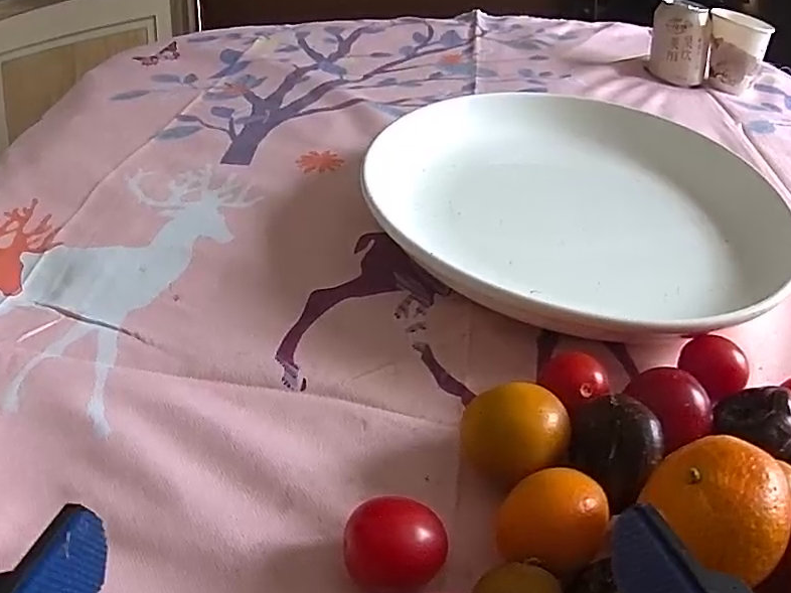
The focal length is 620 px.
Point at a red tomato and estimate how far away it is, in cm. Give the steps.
Location: (397, 541)
Edges: (343, 546), (447, 546)
Apparent size = 447 - 343 = 104 px
Physical size ~ 3.2 cm
Distance from the camera = focal length * physical size / apparent size = 620 * 3.2 / 104 = 19.1 cm
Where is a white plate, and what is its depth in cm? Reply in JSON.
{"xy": [593, 218], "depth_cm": 34.3}
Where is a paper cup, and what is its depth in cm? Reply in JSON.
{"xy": [738, 50], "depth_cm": 50.9}
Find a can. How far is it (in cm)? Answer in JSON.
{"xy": [676, 59], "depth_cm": 54.2}
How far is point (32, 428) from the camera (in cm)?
23.9
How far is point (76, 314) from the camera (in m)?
0.30
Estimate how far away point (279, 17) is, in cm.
122.6
